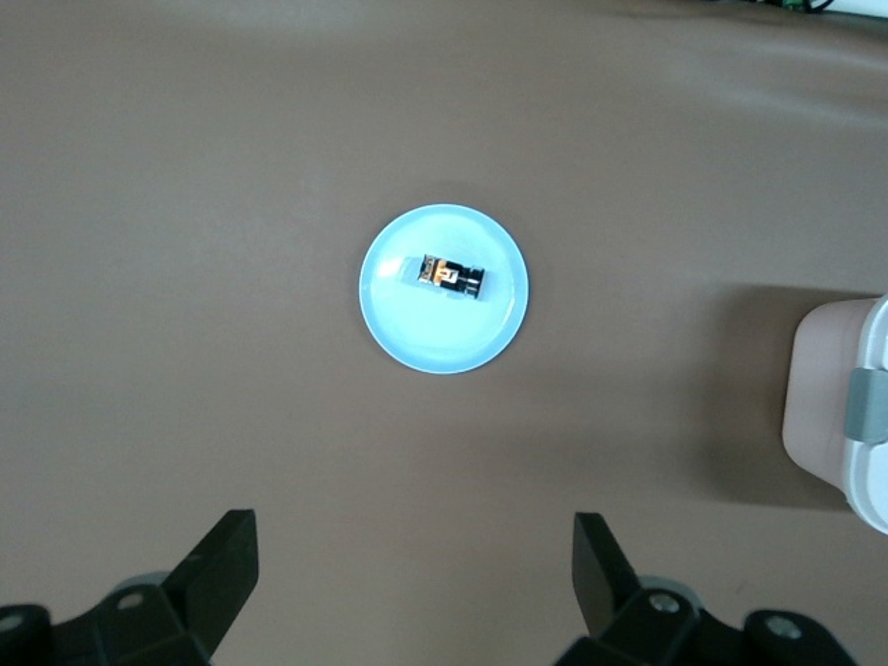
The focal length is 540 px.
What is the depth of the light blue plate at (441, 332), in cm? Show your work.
Real size ≈ 18.4 cm
Edges: (444, 204), (444, 372)
Size in the image = 372 - 204 = 168 px
Depth = focal length · real size / size in the image = 540 · 18.4 / 168 = 59.1 cm
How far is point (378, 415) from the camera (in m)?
0.614
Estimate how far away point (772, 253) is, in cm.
61.1
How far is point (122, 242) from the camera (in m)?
0.596
